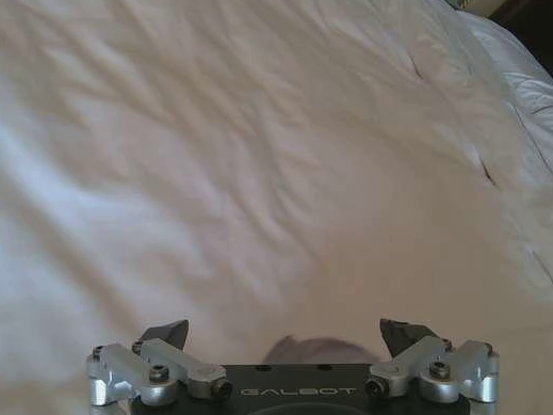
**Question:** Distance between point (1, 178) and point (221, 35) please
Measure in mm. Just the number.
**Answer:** 352

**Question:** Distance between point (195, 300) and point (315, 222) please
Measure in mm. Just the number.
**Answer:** 173

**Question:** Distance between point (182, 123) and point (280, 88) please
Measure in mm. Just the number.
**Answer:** 194

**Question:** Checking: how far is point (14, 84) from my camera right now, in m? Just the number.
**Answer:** 0.296

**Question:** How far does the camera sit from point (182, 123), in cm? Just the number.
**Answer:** 38.1

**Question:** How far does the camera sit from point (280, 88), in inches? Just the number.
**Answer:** 21.1

